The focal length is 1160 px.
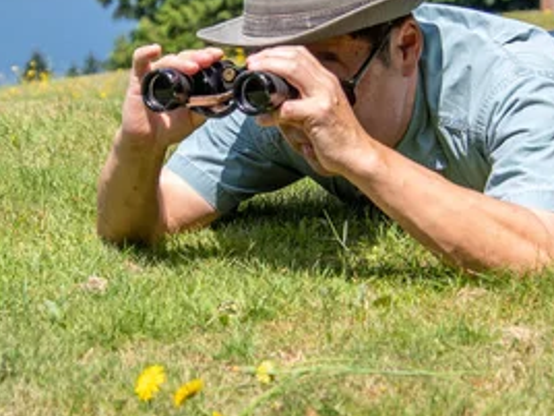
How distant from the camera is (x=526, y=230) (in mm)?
3256

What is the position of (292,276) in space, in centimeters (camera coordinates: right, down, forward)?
(5, 21, 357)

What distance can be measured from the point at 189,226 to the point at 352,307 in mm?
957

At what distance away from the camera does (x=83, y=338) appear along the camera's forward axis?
3143 mm

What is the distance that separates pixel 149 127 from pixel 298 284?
2.21 ft

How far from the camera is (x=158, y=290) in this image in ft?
11.4

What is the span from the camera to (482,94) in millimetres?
3469

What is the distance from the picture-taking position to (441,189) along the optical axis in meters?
3.18

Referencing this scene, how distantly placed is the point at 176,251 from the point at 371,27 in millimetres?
1140

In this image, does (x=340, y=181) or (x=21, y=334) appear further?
(x=340, y=181)

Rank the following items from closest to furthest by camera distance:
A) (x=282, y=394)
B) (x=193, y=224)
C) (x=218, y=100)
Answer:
(x=282, y=394)
(x=218, y=100)
(x=193, y=224)

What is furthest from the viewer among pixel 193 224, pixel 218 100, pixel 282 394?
pixel 193 224

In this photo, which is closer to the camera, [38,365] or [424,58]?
[38,365]

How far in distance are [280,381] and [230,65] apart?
1095 mm

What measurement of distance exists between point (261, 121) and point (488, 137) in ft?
2.47

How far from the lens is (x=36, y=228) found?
14.2ft

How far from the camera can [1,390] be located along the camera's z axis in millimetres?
2809

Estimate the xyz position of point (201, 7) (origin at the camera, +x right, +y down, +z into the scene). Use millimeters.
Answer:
(-2509, -6673, 38208)

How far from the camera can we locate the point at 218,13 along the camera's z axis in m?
37.8

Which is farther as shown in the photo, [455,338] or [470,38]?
[470,38]

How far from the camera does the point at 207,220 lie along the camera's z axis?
414cm

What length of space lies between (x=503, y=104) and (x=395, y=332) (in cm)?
80

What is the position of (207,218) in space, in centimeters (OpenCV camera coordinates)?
(-25, 4, 413)
